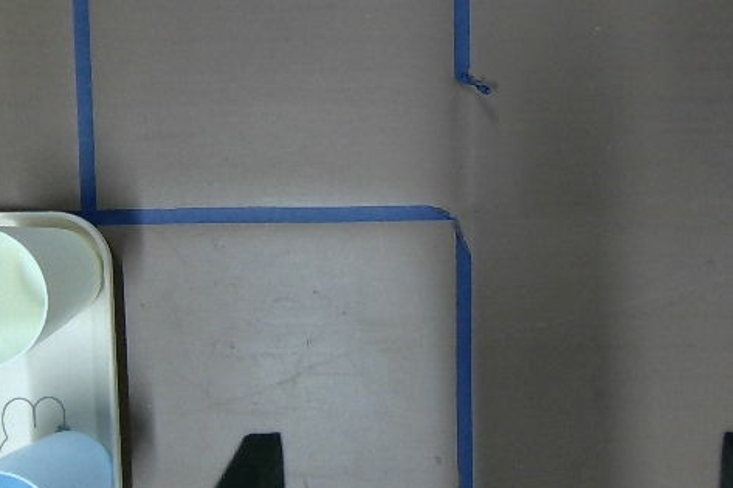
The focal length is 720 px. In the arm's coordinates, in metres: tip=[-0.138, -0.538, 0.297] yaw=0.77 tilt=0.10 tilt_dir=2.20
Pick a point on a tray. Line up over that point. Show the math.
Tray: at (62, 386)
Spot straight below the gripper: (470, 270)
Error right in the image ≈ -0.270 m
Error up in the image ≈ -0.071 m
Image right, in the arm's axes = (cos(yaw), sin(yaw)) = (cos(0.77), sin(0.77)) = (0.718, 0.696)
Image up, in the arm's axes = (-sin(yaw), cos(yaw)) = (-0.696, 0.718)
Move = error right · image right + error up · image up = -0.270 · (0.718, 0.696) + (-0.071) · (-0.696, 0.718) = (-0.144, -0.239) m
Goal = tip + move = (-0.138, -0.538) + (-0.144, -0.239) = (-0.282, -0.777) m
Distance to move = √((-0.144)² + (-0.239)²) = 0.279 m
Lined up before the move (within 0.02 m)? 0.279 ≥ 0.02, so no
